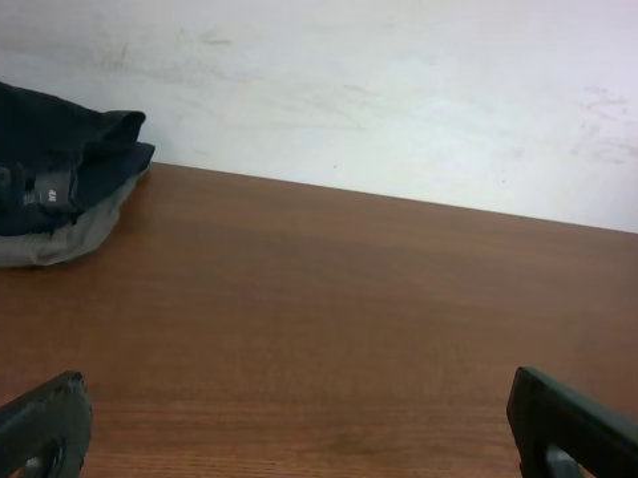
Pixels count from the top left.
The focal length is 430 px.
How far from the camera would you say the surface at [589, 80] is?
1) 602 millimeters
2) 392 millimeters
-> 1)
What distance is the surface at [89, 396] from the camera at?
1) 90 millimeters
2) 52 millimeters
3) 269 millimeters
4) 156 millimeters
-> 3)
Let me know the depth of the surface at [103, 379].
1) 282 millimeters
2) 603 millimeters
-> 1)
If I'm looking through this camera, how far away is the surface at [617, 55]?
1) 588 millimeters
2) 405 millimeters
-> 1)
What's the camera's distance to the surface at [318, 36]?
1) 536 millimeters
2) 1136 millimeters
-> 1)
